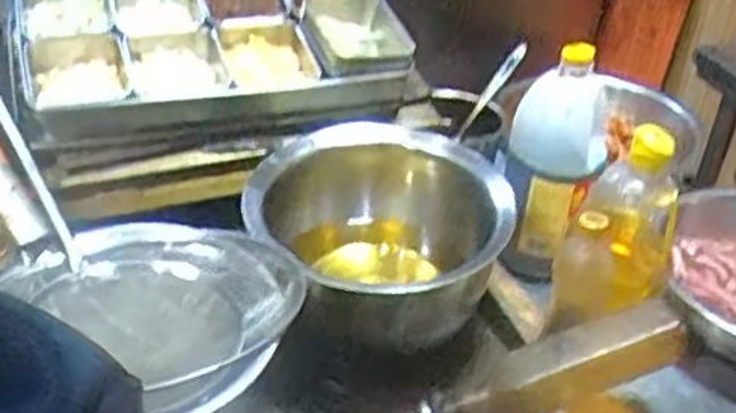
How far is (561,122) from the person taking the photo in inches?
39.21

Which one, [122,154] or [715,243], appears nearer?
[122,154]

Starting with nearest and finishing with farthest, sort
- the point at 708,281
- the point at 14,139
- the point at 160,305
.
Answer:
1. the point at 160,305
2. the point at 14,139
3. the point at 708,281

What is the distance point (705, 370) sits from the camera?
3.366ft

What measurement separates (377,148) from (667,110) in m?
0.508

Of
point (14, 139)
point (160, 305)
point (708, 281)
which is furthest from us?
point (708, 281)

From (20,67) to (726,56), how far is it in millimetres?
1410

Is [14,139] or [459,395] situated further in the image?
[14,139]

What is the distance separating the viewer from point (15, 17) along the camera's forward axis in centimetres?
106.6

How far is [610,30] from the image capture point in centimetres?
227.7

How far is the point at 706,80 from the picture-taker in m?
1.711

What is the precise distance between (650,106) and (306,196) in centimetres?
58.1

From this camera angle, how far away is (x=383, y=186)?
1.010 metres

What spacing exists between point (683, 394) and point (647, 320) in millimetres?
152

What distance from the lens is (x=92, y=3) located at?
3.633ft

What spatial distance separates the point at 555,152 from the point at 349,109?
248 mm

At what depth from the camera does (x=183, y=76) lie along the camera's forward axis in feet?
3.358

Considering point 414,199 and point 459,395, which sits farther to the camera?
point 414,199

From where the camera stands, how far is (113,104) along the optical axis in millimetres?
970

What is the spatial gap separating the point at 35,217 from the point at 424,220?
1.364 feet

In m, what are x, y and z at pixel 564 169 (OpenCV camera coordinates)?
(0.228, -0.043, 1.007)

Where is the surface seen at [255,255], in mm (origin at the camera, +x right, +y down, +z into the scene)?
(-107, 47, 836)

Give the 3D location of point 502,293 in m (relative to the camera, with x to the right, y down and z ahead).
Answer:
(0.154, 0.099, 0.993)
